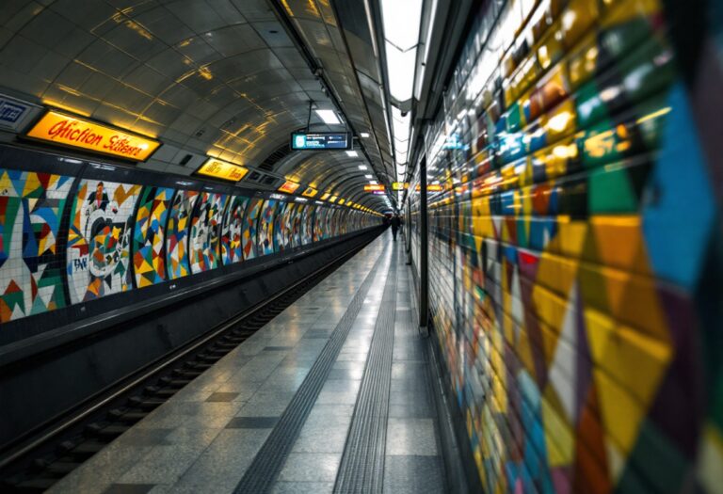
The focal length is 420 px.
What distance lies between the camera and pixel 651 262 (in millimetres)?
736

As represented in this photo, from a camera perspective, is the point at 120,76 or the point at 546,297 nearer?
the point at 546,297

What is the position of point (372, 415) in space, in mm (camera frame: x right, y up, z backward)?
(115, -1785, -4500)

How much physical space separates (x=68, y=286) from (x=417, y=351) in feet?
18.0

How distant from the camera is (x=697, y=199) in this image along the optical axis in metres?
0.63

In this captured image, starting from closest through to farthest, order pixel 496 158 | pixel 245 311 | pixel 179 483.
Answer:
pixel 496 158, pixel 179 483, pixel 245 311

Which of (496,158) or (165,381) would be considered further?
(165,381)

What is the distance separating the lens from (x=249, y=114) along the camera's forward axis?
941 cm

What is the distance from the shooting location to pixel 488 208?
2.18m

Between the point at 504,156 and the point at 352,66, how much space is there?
197 inches

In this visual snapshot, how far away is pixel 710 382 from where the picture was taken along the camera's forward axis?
597mm

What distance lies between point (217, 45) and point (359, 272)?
12.0 metres

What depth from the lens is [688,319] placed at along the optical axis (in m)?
0.64

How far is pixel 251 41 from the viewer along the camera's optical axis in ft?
21.5

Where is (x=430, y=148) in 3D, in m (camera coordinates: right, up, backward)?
(0.99, 1.42, -6.09)

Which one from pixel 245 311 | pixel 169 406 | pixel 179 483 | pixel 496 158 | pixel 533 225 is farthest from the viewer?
pixel 245 311

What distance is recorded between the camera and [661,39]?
700 millimetres

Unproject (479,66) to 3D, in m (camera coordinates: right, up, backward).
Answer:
(0.66, 1.01, -2.37)

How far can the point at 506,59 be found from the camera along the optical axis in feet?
5.74

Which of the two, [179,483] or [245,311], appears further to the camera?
[245,311]

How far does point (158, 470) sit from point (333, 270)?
16.8 meters

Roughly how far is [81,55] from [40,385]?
13.7 feet

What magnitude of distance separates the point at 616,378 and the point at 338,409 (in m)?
4.12
